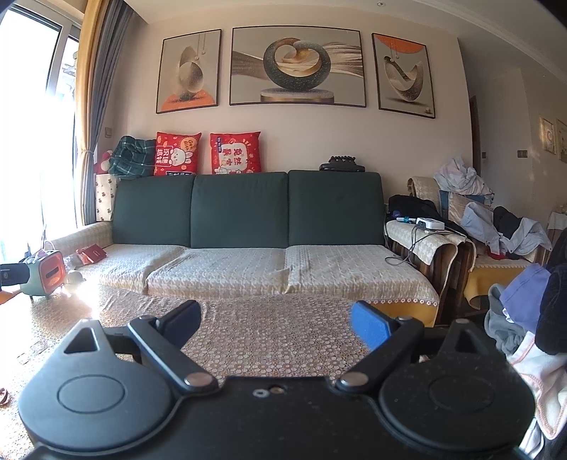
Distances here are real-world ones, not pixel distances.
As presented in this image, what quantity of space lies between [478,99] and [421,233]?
108.49 inches

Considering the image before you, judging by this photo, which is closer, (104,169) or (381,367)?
(381,367)

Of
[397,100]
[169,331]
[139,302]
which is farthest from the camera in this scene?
[397,100]

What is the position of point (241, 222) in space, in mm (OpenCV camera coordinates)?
(-225, -127, 1587)

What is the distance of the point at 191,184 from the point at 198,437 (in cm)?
173.0

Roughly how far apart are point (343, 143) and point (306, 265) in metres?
0.95

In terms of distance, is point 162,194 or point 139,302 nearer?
point 139,302

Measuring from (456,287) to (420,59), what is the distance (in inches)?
67.32

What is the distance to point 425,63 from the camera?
1459mm

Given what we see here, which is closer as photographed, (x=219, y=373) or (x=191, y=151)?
(x=219, y=373)

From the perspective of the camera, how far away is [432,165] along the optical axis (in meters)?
1.65

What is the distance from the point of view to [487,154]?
7.583 feet

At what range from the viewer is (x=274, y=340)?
22.27 inches

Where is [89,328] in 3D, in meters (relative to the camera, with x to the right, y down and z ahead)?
(-0.064, 0.029, 0.069)

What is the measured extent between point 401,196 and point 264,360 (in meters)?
1.40

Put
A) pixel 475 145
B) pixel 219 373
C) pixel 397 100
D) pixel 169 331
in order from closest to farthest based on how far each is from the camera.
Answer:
pixel 169 331 → pixel 219 373 → pixel 397 100 → pixel 475 145

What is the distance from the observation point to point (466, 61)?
1.67 m

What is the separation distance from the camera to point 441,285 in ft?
3.42

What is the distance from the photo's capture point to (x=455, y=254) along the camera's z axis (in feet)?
3.18

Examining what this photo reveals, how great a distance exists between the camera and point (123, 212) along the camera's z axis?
160.3 centimetres

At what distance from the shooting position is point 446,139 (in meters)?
1.60

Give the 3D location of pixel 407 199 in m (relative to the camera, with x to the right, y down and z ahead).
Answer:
(0.795, -0.269, 1.471)

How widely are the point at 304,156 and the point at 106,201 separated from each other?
1.43 metres
